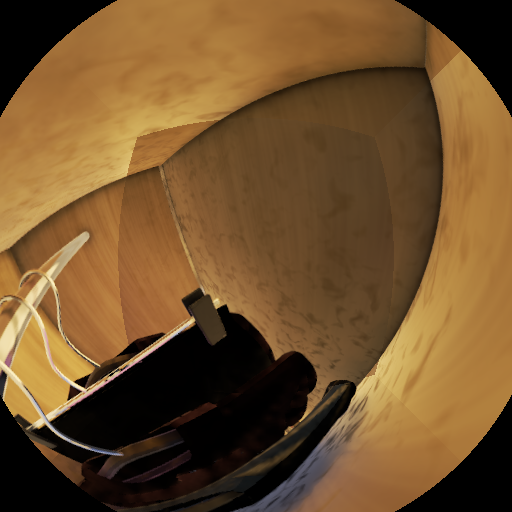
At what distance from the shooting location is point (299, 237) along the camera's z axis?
0.678 ft

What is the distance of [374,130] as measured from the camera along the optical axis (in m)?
0.091

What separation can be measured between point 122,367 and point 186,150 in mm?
371

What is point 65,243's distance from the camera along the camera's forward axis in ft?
0.872

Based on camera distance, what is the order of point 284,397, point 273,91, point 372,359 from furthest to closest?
point 372,359, point 284,397, point 273,91

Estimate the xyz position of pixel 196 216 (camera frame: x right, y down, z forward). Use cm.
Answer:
(-14.1, -9.4, 39.3)

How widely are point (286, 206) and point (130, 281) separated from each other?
49.5 centimetres

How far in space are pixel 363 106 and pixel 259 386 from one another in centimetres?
26.5

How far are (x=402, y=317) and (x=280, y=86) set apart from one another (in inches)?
10.71

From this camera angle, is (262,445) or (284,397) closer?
(284,397)

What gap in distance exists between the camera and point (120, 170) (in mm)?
265

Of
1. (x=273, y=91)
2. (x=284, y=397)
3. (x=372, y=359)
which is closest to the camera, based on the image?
(x=273, y=91)

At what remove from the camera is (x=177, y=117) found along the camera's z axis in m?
0.139

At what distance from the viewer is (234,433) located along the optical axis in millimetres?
112

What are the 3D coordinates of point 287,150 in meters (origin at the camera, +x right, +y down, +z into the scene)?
(0.033, -0.111, 0.160)

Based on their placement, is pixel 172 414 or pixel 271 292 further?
pixel 271 292

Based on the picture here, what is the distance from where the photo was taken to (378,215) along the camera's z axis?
126 mm

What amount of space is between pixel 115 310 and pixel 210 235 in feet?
1.311

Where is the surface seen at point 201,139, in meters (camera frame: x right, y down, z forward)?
(-0.094, -0.202, 0.247)

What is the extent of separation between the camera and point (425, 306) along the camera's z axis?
0.252 ft

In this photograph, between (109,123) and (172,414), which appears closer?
(109,123)

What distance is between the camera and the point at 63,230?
0.255 m
